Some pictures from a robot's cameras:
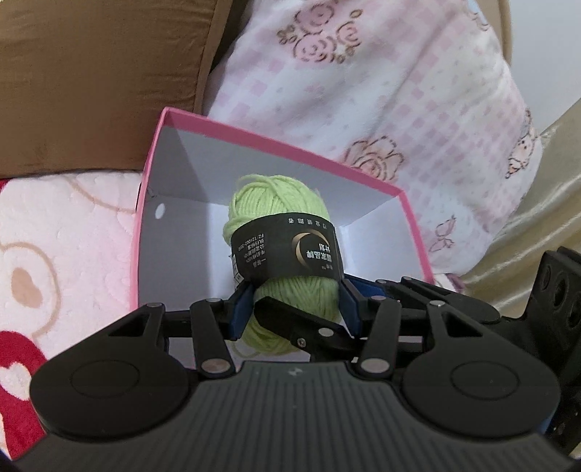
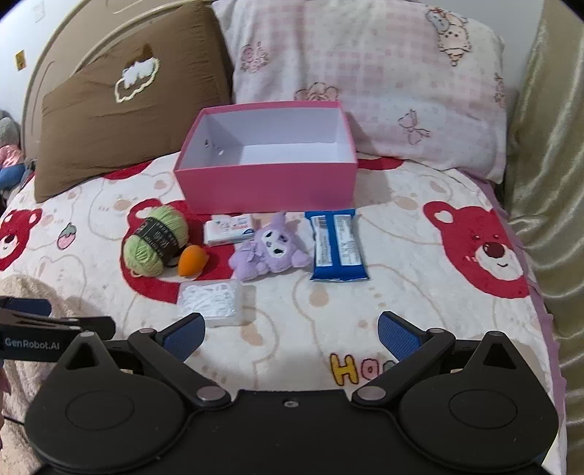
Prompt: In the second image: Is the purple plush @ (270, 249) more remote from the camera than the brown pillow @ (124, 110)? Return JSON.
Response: {"estimate": false}

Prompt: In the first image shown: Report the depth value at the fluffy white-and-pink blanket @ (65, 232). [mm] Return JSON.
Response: {"estimate_mm": 173}

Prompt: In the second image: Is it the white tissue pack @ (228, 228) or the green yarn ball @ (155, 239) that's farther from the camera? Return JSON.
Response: {"estimate": "white tissue pack"}

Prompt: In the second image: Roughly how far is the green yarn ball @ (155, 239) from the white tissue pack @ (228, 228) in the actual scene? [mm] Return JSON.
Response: {"estimate_mm": 121}

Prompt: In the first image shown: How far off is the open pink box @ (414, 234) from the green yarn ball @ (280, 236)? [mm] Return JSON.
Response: {"estimate_mm": 213}

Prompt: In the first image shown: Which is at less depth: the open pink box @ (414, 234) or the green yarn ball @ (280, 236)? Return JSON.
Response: {"estimate": "green yarn ball"}

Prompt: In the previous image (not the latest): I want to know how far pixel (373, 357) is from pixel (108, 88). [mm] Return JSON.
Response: {"estimate_mm": 234}

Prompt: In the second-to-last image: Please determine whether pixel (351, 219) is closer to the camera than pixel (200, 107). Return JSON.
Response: {"estimate": false}

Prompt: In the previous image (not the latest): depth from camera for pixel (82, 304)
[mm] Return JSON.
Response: {"estimate_mm": 163}

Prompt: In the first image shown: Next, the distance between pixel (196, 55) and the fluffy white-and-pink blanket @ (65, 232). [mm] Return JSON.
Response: {"estimate_mm": 188}

